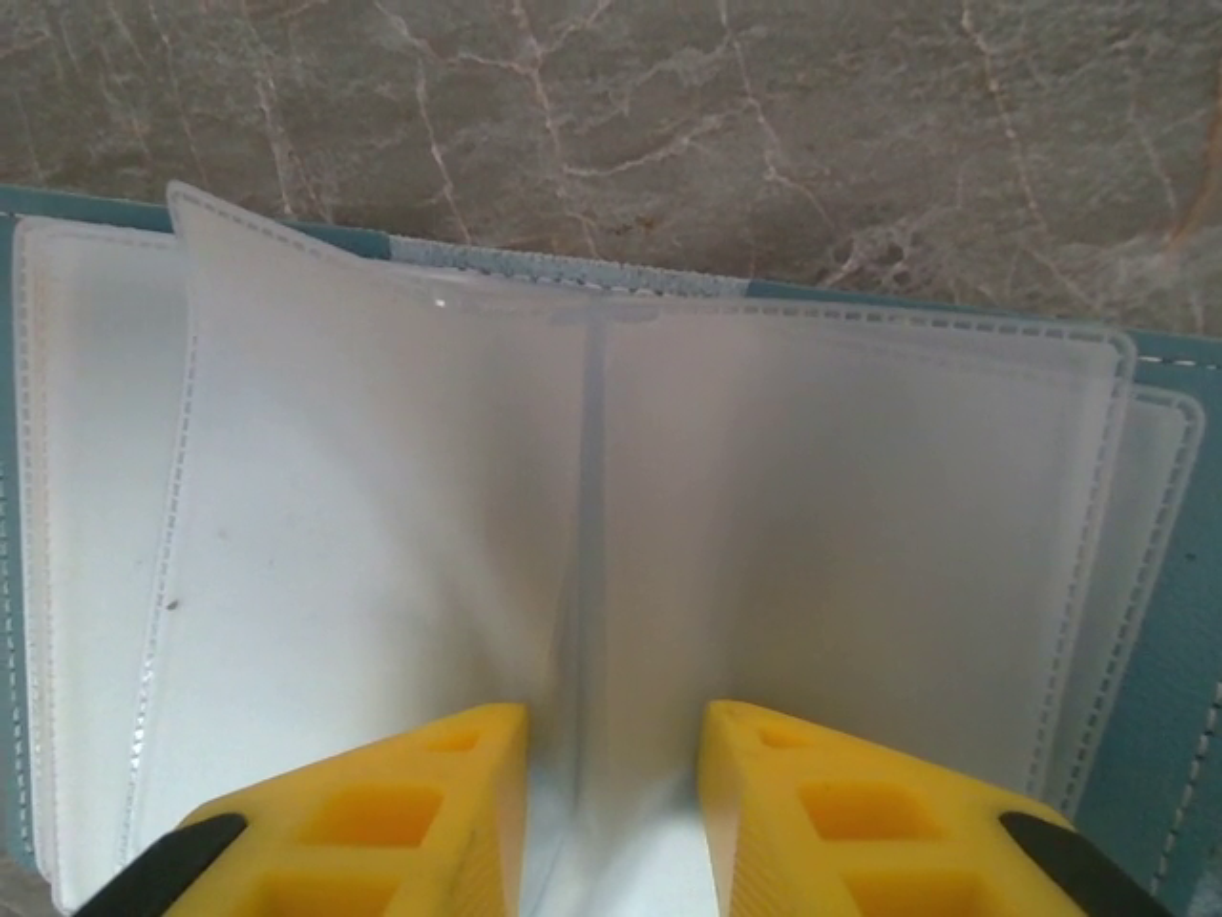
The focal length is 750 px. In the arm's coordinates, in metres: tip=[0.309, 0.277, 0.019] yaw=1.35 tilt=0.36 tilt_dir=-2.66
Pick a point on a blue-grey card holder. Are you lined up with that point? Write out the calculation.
Blue-grey card holder: pixel (1152, 803)
Spot straight below the gripper: (621, 733)
Gap right in the picture: about 0.057 m
Gap up in the picture: about 0.001 m
Picture right, in the arm's axes = (cos(yaw), sin(yaw)) = (cos(1.35), sin(1.35)) = (0.219, 0.976)
Picture up, in the arm's axes = (-sin(yaw), cos(yaw)) = (-0.976, 0.219)
Move = gap right * picture right + gap up * picture up = 0.057 * (0.219, 0.976) + 0.001 * (-0.976, 0.219) = (0.012, 0.056) m
New position = tip + move = (0.309, 0.277) + (0.012, 0.056) = (0.321, 0.333) m
Length of the move = sqrt(0.012^2 + 0.056^2) = 0.057 m
Lined up (within 0.02 m)? 0.057 >= 0.02, so no
